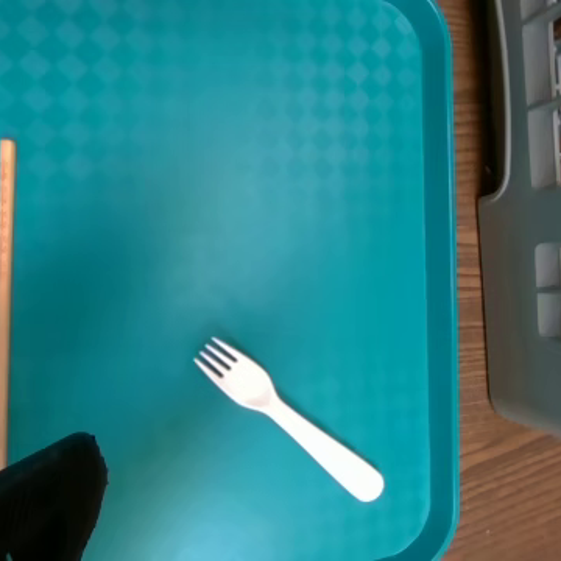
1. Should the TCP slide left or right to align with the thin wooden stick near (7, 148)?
I'm going with left.
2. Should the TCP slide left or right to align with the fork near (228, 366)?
I'm going with left.
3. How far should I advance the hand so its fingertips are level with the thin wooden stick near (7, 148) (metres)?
0.197 metres in the pointing direction.
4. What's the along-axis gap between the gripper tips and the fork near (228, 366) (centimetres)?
The fork near (228, 366) is 18.3 centimetres ahead.
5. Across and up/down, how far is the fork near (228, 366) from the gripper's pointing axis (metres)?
It's 0.072 metres to the left and 0.110 metres down in the gripper's frame.
